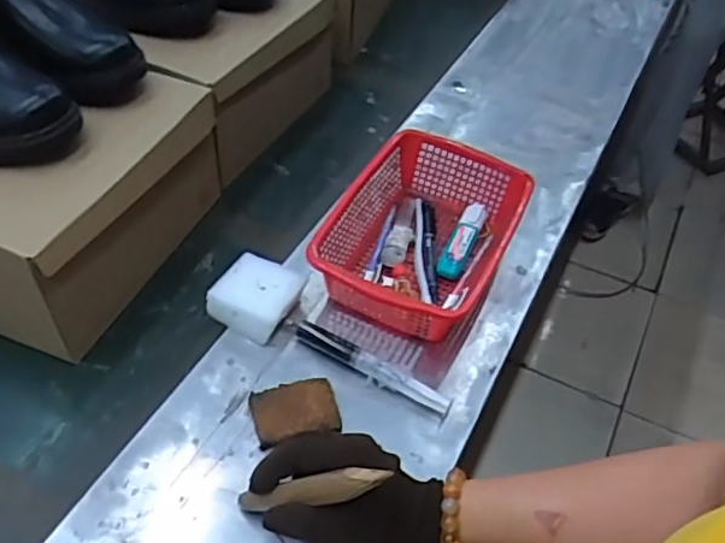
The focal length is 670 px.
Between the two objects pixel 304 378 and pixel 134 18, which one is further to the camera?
pixel 134 18

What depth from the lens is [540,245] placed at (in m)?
0.69

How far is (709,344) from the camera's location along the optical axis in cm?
160.8

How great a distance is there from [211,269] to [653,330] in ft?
4.21

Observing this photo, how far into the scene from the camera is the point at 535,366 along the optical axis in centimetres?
165.1

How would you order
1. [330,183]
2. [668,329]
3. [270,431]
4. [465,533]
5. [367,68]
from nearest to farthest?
1. [465,533]
2. [270,431]
3. [330,183]
4. [367,68]
5. [668,329]

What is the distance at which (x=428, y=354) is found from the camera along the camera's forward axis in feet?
1.94

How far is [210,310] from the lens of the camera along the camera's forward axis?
1.928 ft

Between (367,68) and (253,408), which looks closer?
(253,408)

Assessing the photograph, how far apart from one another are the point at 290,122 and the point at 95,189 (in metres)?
0.36

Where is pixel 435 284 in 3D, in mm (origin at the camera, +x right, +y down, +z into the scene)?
(69, 13, 636)

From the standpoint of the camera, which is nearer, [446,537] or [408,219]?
[446,537]

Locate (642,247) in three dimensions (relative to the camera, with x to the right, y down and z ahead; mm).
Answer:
(749, -63, 1809)

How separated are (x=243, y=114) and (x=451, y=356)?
1.166 feet

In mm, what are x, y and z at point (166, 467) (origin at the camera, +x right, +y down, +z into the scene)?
(-147, 147, 499)

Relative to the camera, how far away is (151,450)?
508mm

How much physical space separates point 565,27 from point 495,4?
14.0cm

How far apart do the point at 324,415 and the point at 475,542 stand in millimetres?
155

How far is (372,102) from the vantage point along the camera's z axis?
2.926 feet

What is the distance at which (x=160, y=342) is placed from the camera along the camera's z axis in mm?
592

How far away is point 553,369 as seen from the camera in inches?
65.15

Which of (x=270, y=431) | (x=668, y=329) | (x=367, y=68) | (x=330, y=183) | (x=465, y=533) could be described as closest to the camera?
(x=465, y=533)

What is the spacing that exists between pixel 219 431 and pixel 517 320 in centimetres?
28.7
